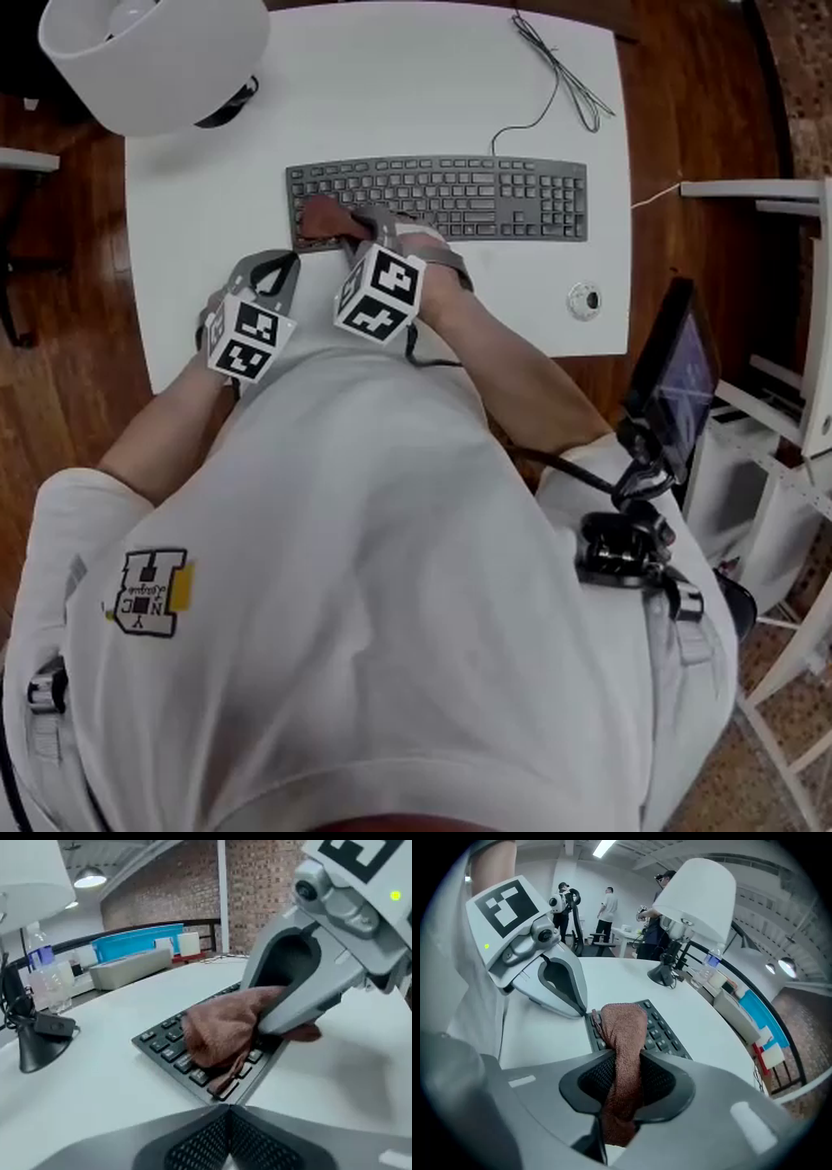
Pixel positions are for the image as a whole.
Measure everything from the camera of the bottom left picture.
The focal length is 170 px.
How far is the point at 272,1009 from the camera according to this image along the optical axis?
12.9 cm

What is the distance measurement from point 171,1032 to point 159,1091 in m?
0.06

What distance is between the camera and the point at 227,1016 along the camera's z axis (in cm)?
12.7

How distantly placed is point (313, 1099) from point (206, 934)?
8.559 feet

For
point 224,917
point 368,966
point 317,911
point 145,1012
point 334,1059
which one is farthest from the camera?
point 224,917

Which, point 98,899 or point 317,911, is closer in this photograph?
point 317,911

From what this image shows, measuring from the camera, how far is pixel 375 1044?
0.13 m

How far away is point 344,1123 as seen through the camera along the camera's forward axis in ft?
0.25

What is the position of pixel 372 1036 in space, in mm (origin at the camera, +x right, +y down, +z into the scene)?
(200, 34, 147)

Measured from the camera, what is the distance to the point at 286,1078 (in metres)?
0.12

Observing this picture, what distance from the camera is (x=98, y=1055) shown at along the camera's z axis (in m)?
0.19

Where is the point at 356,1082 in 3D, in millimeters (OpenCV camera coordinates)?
(127, 65, 102)

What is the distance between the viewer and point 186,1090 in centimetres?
13.1

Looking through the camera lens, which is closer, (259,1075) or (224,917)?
(259,1075)

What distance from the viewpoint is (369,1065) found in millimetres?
113

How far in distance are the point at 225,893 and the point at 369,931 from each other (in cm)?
251.3

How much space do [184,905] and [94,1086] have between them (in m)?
3.15
